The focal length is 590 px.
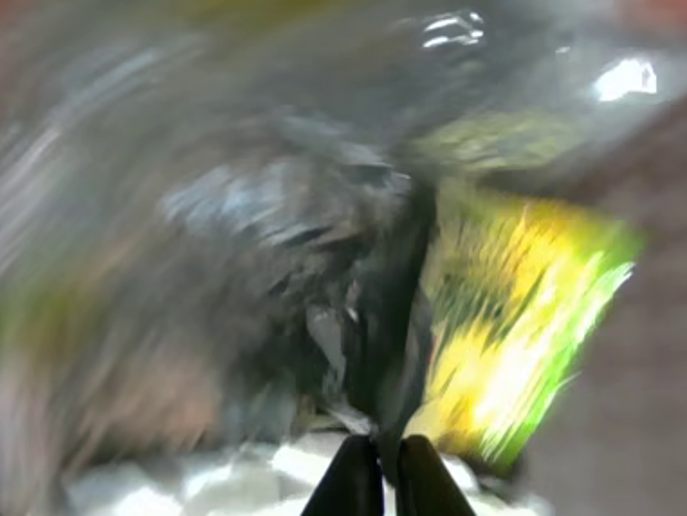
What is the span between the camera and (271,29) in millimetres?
151

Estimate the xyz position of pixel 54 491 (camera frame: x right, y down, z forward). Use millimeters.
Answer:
(-68, 55, 143)

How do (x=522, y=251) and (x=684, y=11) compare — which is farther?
(x=684, y=11)

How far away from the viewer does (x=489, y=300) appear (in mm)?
143

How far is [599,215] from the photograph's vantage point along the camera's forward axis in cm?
16.1

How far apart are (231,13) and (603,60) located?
0.102m

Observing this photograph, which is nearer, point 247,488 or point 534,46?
point 247,488

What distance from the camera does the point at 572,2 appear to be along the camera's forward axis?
161 mm

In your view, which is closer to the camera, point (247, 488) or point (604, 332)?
point (247, 488)

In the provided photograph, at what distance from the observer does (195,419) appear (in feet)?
0.486

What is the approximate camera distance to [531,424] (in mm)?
156

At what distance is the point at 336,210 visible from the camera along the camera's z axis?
0.152m

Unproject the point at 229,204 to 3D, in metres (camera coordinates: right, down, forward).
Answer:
(-0.028, -0.013, 0.150)

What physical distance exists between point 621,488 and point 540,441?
29mm

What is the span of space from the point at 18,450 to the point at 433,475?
0.378ft

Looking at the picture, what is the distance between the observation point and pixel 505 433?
0.495ft

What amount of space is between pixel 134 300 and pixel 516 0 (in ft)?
0.423

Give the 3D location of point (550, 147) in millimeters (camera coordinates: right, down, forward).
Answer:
(58, -31, 158)

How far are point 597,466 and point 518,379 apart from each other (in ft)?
0.142

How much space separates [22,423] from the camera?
0.147 m
